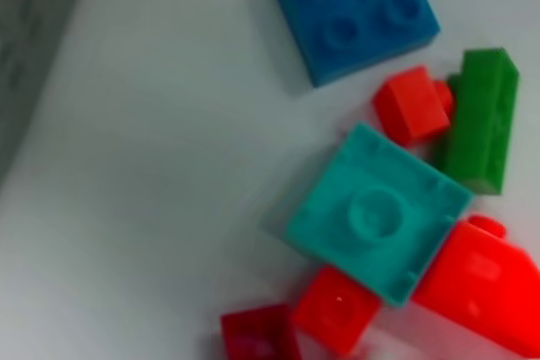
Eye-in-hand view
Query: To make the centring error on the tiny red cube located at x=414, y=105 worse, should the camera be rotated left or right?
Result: left
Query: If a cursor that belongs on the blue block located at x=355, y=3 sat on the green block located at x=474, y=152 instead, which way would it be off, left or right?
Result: right
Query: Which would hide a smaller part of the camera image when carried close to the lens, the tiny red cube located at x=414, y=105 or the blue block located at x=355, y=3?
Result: the tiny red cube
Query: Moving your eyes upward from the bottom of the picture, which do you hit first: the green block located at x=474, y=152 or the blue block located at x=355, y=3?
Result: the green block
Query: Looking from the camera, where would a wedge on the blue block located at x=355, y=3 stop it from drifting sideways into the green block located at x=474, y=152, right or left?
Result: right
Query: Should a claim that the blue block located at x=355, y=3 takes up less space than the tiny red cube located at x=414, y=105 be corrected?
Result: yes
